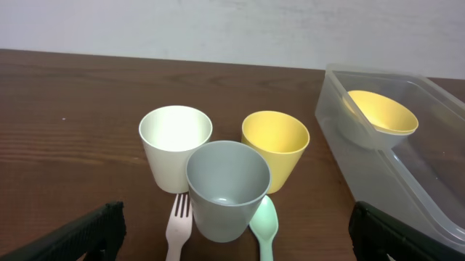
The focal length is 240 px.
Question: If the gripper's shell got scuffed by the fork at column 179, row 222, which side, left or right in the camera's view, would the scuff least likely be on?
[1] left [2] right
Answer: [2] right

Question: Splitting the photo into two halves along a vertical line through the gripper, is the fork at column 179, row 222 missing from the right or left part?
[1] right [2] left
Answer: [1] right

